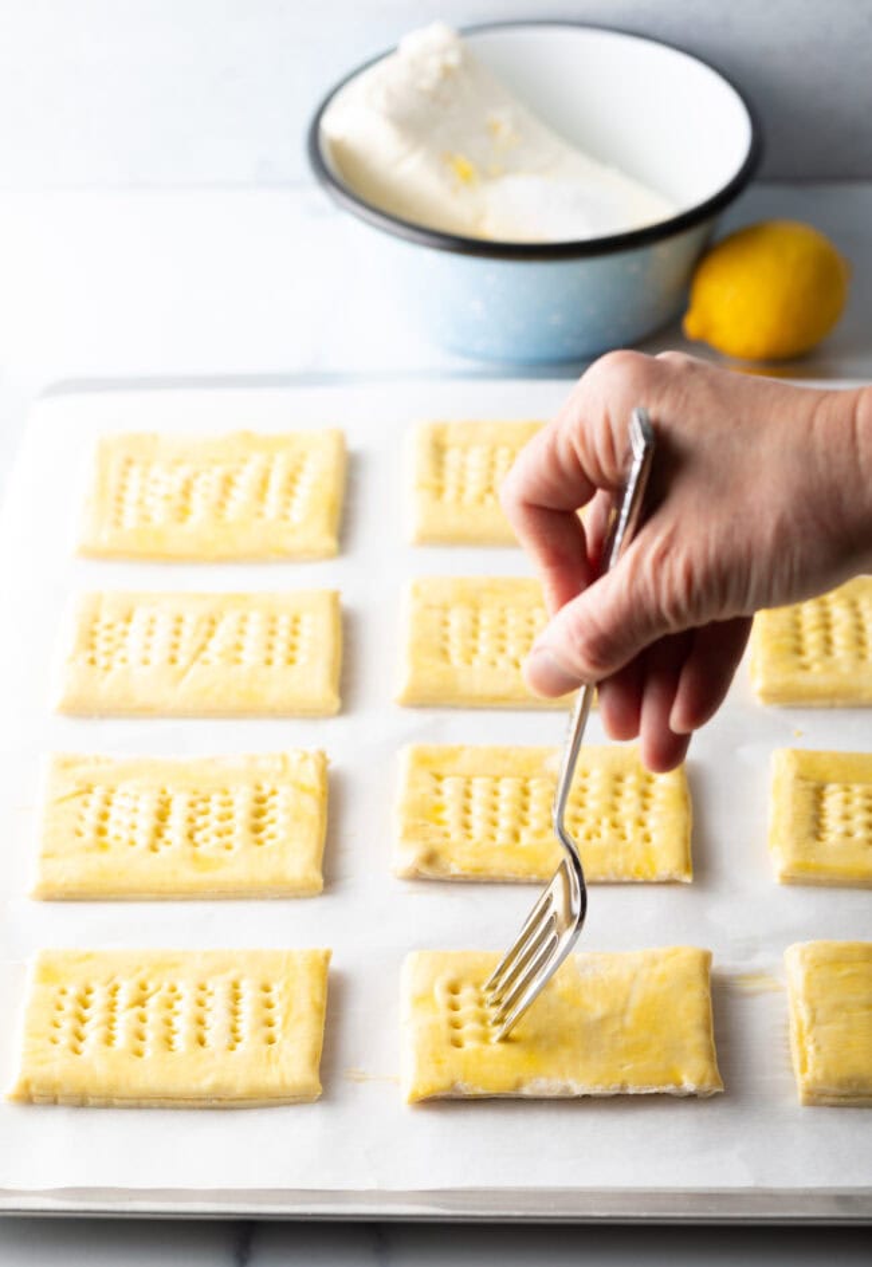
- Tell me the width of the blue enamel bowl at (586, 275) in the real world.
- 15.0 cm
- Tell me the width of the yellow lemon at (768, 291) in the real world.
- 6.6 cm
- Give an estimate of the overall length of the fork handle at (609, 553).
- 11.8 cm
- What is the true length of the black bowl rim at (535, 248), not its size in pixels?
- 15.9 cm
